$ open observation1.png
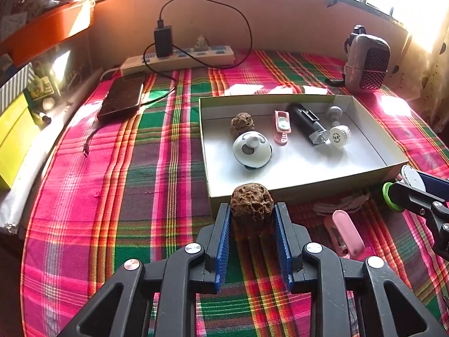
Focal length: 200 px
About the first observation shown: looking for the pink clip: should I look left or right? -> right
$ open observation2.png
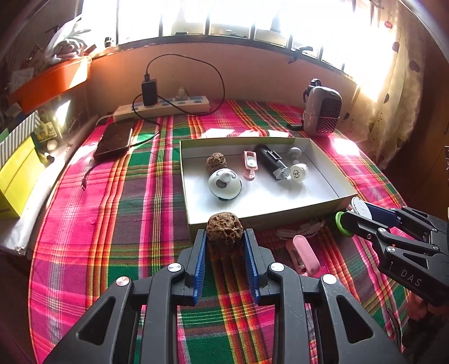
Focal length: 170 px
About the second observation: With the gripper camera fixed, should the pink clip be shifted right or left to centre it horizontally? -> left
